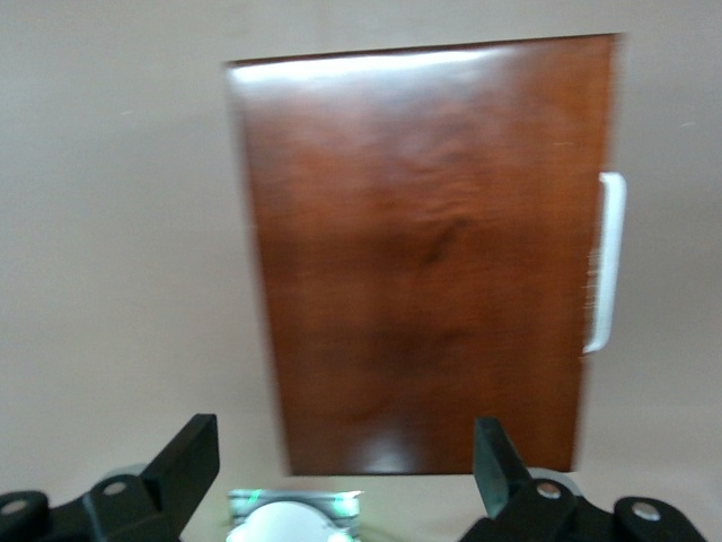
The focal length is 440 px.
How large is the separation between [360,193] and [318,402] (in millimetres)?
179

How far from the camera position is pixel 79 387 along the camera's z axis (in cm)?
63.1

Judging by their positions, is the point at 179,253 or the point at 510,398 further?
the point at 179,253

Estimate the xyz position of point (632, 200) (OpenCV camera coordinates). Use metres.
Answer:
(0.311, -0.088, 0.504)

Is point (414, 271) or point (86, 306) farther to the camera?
point (86, 306)

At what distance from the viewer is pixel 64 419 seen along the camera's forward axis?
64.9 cm

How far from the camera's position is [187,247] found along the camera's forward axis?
55.6 centimetres

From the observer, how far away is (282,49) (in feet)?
1.57

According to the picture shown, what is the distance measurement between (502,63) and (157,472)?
0.959ft

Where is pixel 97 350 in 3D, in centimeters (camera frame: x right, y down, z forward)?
(-37.5, 10.5, 61.0)

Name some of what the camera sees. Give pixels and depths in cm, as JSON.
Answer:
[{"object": "box", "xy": [429, 250], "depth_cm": 32.3}]

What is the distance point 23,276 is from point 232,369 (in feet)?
1.00

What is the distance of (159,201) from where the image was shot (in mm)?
540

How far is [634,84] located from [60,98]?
25.58 inches

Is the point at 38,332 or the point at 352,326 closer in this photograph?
the point at 352,326

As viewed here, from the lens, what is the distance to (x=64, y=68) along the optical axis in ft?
1.63

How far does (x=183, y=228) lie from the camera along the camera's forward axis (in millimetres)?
548

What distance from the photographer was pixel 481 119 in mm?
294
